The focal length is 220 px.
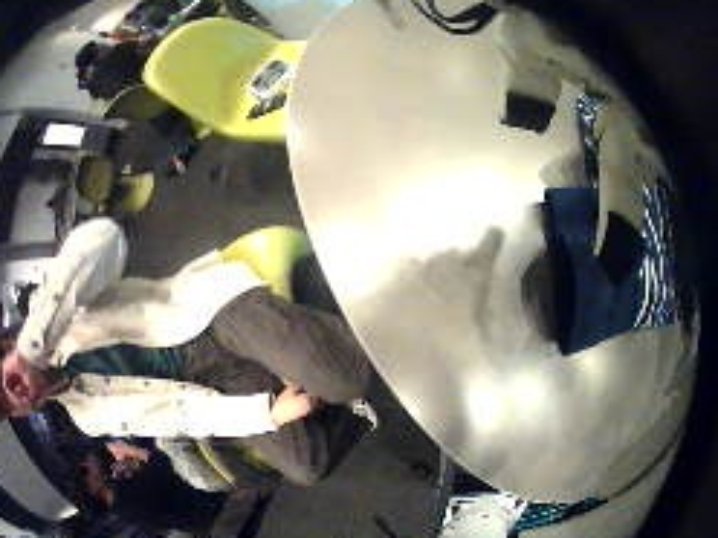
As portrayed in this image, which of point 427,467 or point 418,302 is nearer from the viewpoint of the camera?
point 418,302

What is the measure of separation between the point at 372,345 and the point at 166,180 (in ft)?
7.788

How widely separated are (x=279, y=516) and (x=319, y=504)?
0.523 m

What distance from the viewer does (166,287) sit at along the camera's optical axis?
0.421m

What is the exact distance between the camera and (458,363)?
0.546 ft

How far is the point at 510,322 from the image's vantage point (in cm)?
15.9

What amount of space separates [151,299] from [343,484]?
142.3cm

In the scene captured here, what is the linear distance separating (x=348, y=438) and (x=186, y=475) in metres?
0.853

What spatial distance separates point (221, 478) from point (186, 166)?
88.49 inches

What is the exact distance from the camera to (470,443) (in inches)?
6.02

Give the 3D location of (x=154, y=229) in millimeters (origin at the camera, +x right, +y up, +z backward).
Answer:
(-1849, 487, -1496)

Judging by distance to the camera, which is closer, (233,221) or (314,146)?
(314,146)

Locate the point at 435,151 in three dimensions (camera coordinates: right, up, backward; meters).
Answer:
(0.069, 0.104, -0.184)

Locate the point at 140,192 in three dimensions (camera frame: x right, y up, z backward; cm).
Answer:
(-212.1, 95.4, -150.1)

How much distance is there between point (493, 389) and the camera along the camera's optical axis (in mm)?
156

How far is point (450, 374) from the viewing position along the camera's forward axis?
167 millimetres

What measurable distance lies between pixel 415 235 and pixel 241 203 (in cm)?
134.6

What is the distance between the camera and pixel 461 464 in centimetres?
15.0

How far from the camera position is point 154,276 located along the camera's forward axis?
146.6cm

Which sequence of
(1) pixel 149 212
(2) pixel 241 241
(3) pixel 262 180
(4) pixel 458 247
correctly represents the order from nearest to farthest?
(4) pixel 458 247 < (2) pixel 241 241 < (3) pixel 262 180 < (1) pixel 149 212

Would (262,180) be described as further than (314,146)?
Yes

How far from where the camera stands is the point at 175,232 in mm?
1399

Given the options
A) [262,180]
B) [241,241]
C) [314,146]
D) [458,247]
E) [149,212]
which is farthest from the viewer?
[149,212]
